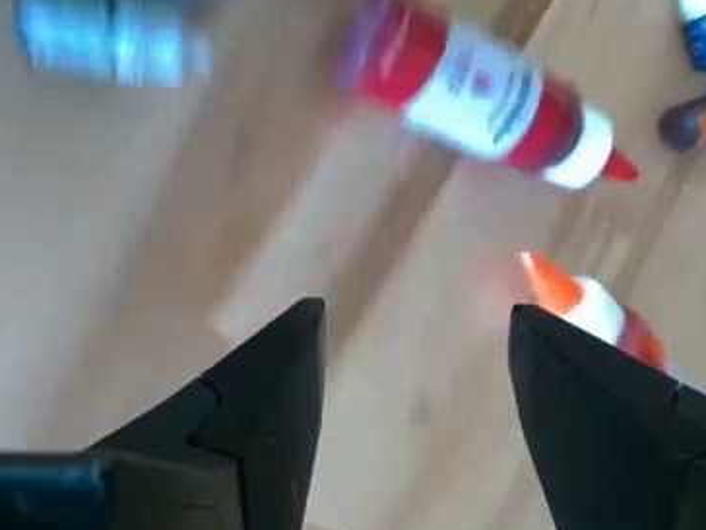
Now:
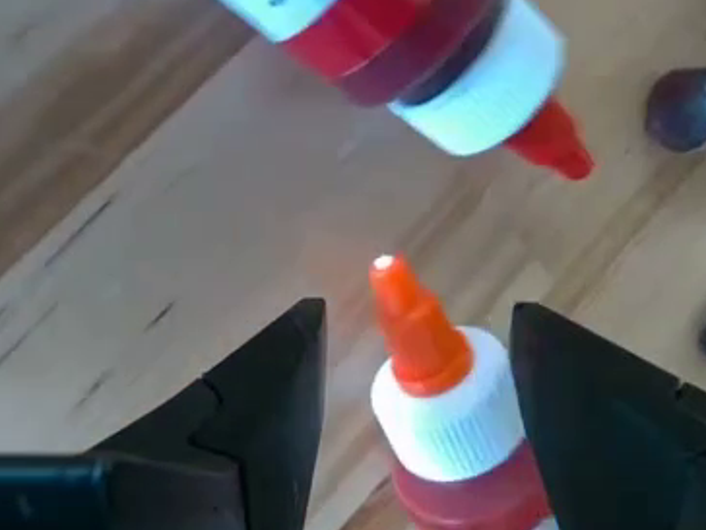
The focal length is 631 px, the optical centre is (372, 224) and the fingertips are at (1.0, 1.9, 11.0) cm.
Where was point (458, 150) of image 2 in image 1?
[573, 187]
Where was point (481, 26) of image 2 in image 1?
[576, 131]
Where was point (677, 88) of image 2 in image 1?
[672, 120]
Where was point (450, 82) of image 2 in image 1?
[565, 157]
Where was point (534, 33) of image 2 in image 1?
[599, 126]
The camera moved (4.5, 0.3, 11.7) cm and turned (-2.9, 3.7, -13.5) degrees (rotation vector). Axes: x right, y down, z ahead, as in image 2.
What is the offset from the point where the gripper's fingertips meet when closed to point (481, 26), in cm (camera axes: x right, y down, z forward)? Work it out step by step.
Match in image 1: (576, 131)
Lens distortion: small
Without the rotation = (576, 131) rotated by (2.9, -3.7, 13.5) degrees = (553, 146)
Disparity in y = 146 - 26 = 120 px
Pixels from centre = 146 - 224 = -78 px
Depth = (focal length × move down - pixels from centre × move ahead) / disparity = (631 × 0.3 - (-78) × 11.7) / 120 = (189.3 - (-912.6)) / 120 = 1101.9 / 120 = 9.2 cm
Right of the camera = (x - centre x) × depth / focal length = (481 - 372) × 9.2 / 631 = 1.6 cm
Down from the camera = (y - centre y) × depth / focal length = (26 - 224) × 9.2 / 631 = -2.9 cm
From the fingertips = (right, down, depth) - fingertips = (1.6, -2.9, 9.2) - (1.0, 1.9, 11.0) = (0.6, -4.8, -1.8) cm
Between the fingers? no
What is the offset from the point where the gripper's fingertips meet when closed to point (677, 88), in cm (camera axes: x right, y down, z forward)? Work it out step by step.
Match in image 1: (672, 120)
Lens distortion: small
Without the rotation = (672, 120) rotated by (2.9, -3.7, 13.5) degrees = (645, 158)
Disparity in y = 158 - 88 = 70 px
Pixels from centre = 158 - 224 = -66 px
Depth = (focal length × move down - pixels from centre × move ahead) / disparity = (631 × 0.3 - (-66) × 11.7) / 70 = (189.3 - (-772.2)) / 70 = 961.5 / 70 = 13.7 cm
Right of the camera = (x - centre x) × depth / focal length = (677 - 372) × 13.7 / 631 = 6.6 cm
Down from the camera = (y - centre y) × depth / focal length = (88 - 224) × 13.7 / 631 = -3.0 cm
From the fingertips = (right, down, depth) - fingertips = (6.6, -3.0, 13.7) - (1.0, 1.9, 11.0) = (5.6, -4.9, 2.7) cm
Between the fingers? no
